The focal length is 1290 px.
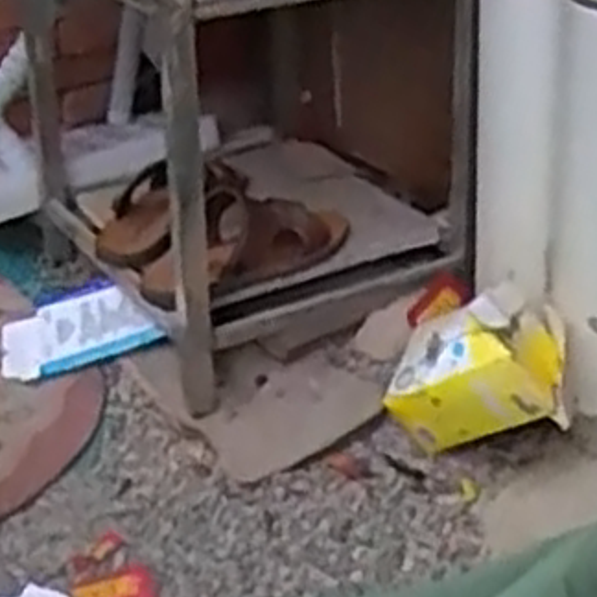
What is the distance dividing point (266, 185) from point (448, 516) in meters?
0.54

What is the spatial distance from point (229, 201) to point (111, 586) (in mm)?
405

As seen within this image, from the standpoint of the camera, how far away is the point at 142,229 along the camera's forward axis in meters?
1.34

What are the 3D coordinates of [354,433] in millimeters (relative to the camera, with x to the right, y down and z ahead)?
(52, 125, 1225)

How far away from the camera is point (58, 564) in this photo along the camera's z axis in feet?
3.72

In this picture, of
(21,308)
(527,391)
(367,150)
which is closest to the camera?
(527,391)

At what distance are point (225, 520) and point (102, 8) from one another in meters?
0.76

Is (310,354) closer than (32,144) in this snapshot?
Yes

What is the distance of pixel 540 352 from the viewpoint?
1172 millimetres

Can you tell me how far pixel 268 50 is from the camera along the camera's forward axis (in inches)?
63.44

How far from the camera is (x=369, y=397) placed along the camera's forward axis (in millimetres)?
1249

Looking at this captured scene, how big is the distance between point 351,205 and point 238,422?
0.29 metres

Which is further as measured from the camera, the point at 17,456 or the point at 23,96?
the point at 23,96

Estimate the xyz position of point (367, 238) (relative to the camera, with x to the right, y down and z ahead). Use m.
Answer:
(0.073, -0.064, 1.378)

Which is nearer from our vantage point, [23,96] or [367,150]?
[23,96]

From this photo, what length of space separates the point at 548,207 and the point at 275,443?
334mm

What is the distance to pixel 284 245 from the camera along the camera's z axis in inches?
51.98

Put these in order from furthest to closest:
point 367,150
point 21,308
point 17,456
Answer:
point 367,150 → point 21,308 → point 17,456

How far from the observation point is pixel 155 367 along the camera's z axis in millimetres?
1344

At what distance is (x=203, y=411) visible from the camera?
1.28 meters

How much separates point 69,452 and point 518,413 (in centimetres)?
43.2

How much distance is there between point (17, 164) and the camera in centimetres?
153.9

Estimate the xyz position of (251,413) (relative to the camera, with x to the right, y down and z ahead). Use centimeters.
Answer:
(-4.5, 10.9, 125.8)
